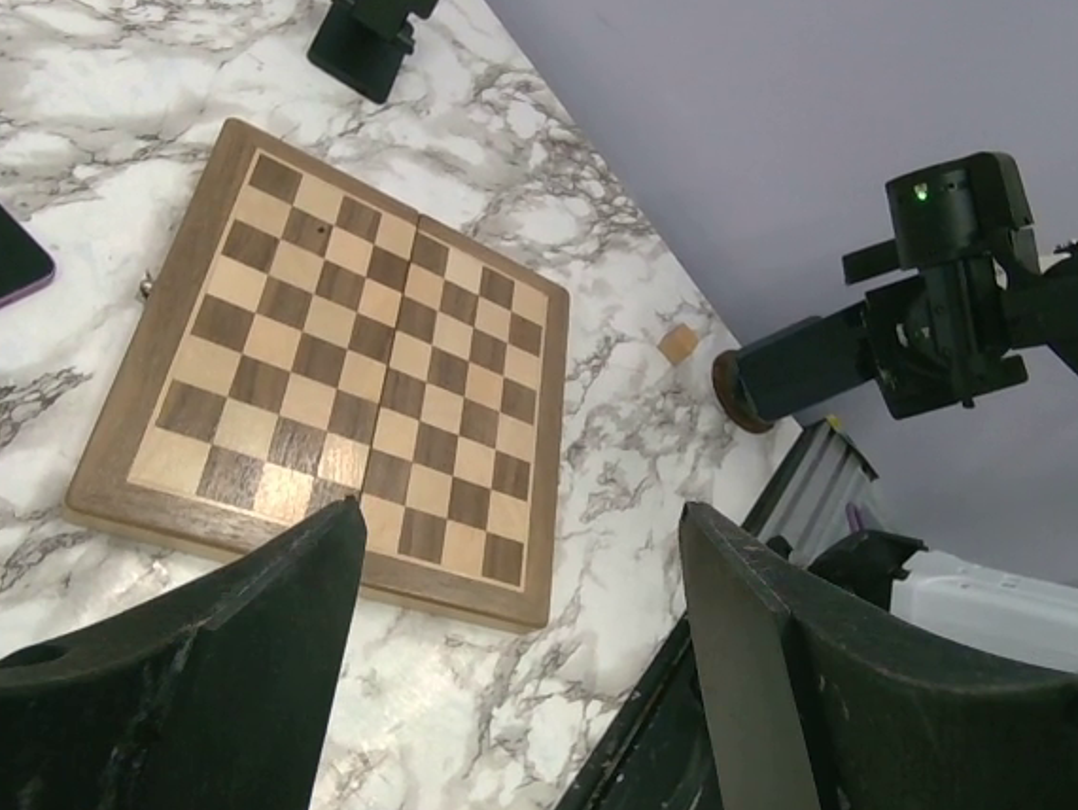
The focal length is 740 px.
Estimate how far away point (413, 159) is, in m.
0.62
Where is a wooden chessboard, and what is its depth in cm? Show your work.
Pixel: (333, 347)
Edges: (144, 315), (557, 488)
Size in pixels = √((557 - 144)² + (488 - 315)²) = 448 px
True size ≈ 28.6 cm
Depth = focal length · true size / size in pixels = 740 · 28.6 / 448 = 47.2 cm
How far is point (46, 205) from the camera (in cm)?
42.6
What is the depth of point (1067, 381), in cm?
69.4
